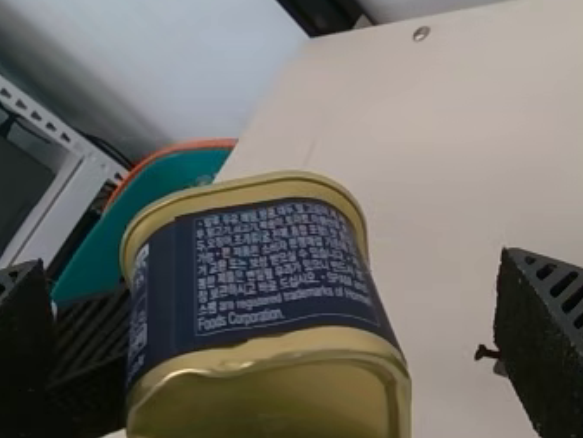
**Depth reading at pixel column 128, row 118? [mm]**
1293

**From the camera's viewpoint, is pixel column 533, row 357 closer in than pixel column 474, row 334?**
yep

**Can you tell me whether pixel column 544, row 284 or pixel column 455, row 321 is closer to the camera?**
pixel column 544, row 284

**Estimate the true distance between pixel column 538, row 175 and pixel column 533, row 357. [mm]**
270

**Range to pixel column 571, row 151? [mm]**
347

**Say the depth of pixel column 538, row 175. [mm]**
354

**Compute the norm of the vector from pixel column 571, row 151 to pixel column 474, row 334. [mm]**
109

